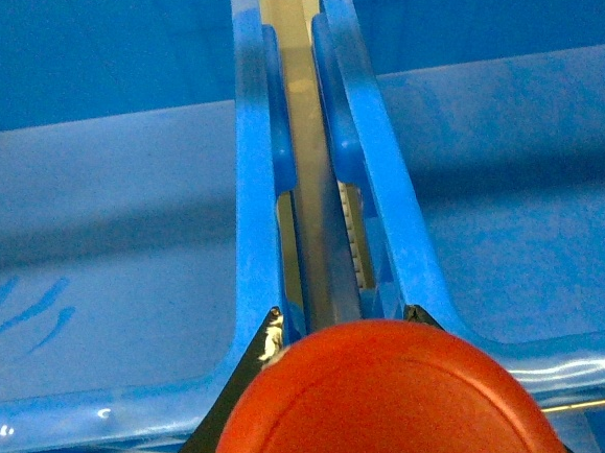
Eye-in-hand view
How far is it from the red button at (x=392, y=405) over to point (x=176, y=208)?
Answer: 32.7 cm
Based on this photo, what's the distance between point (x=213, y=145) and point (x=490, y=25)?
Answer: 27.1 cm
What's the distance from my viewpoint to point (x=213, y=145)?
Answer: 38.6 cm
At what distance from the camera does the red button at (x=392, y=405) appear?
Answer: 5.6 cm
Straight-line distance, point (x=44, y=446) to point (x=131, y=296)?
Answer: 21.3 cm
